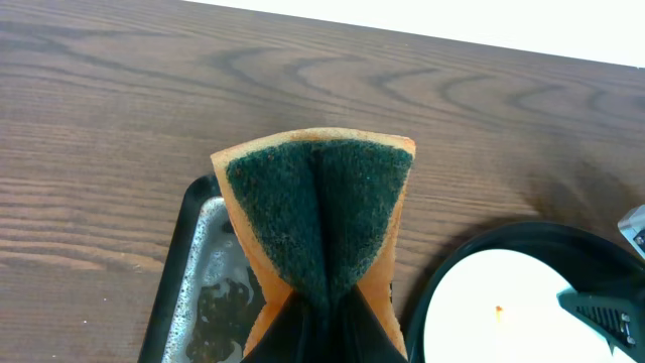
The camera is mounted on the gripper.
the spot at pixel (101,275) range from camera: 0.281 metres
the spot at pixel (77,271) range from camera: 0.279 metres
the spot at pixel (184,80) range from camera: 0.378 metres
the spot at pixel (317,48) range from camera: 0.432 metres
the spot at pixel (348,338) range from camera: 0.062 metres
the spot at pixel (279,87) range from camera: 0.396 metres
